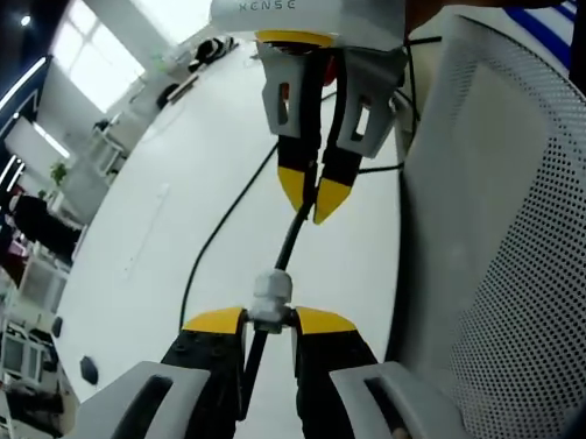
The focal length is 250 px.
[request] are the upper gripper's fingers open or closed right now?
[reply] They're closed together on the black cable.
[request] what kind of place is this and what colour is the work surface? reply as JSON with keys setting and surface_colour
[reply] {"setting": "indoor workspace", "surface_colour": "white"}
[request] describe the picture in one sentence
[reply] Two grippers with yellow-tipped fingers are working on a black cable with a small pale fitting on it, over a white table in a bright room.
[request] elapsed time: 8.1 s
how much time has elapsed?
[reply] 8.1 s have elapsed.
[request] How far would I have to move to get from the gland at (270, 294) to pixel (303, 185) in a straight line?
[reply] 76 mm
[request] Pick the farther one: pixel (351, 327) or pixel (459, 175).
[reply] Pixel (459, 175)
